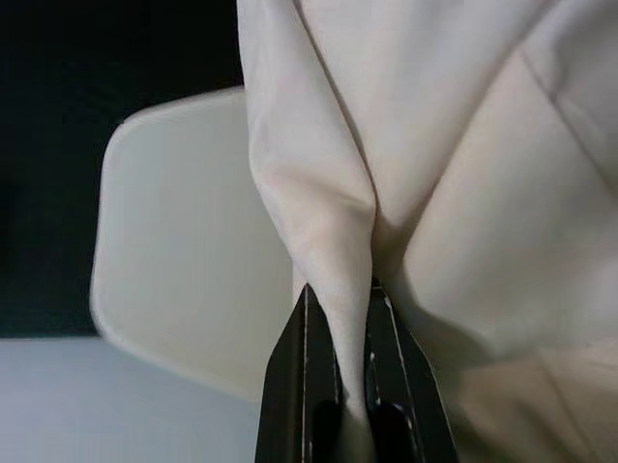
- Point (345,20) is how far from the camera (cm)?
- 9.8 centimetres or so.
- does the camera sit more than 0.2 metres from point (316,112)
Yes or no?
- No.
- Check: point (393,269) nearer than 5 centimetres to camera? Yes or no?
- No.
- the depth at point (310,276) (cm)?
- It's 8.4 centimetres away.
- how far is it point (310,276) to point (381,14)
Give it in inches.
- roughly 2.4 inches
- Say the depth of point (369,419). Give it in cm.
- Around 6.8 centimetres.
